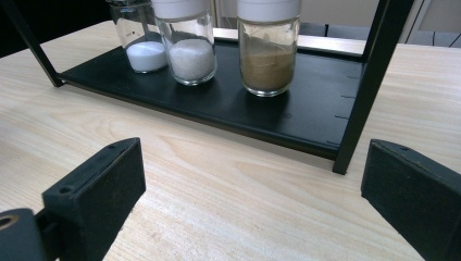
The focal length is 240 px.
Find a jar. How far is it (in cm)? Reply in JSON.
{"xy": [268, 17], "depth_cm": 20.2}
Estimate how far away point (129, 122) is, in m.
0.262
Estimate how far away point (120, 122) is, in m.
0.264
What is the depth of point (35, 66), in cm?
40.5
